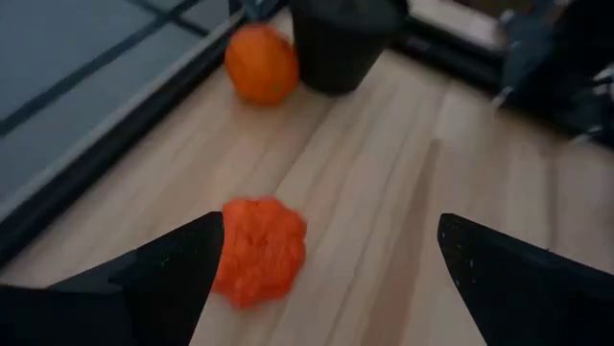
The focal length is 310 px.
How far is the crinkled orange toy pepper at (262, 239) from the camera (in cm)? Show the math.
Actual size ≈ 6.9 cm
Edge pixels: (254, 304), (268, 198)
Apparent size = √((268 - 254)² + (304 - 198)²) = 107 px
Depth = focal length × actual size / apparent size = 310 × 6.9 / 107 = 20.0 cm
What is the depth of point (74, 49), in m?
1.492
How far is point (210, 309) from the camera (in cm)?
22.5
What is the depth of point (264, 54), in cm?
28.8
